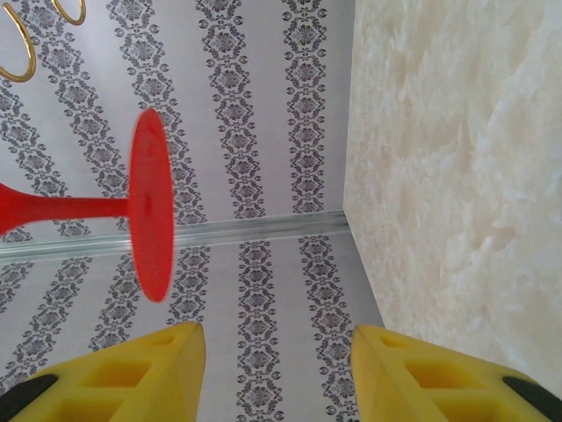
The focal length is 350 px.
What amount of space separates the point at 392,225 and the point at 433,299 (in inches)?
4.81

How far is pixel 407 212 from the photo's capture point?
0.392 m

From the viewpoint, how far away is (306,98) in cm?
62.8

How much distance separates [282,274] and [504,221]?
0.519 metres

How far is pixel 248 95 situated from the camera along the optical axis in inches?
24.37

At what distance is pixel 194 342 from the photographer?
0.083m

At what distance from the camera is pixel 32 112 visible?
0.614 metres

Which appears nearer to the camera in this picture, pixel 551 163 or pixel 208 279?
pixel 551 163

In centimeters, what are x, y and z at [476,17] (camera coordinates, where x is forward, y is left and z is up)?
(23.3, -13.7, 13.4)

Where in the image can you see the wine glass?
(150,205)

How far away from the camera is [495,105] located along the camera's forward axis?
8.77 inches

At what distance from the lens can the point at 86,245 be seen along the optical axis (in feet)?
2.607

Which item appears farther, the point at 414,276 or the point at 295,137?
the point at 295,137

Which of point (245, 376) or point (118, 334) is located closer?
point (245, 376)

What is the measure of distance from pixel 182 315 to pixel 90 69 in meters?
0.462

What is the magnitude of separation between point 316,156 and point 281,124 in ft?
0.332

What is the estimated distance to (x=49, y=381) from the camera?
0.061 metres

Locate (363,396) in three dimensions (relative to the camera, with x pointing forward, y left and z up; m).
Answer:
(0.082, -0.021, -0.044)
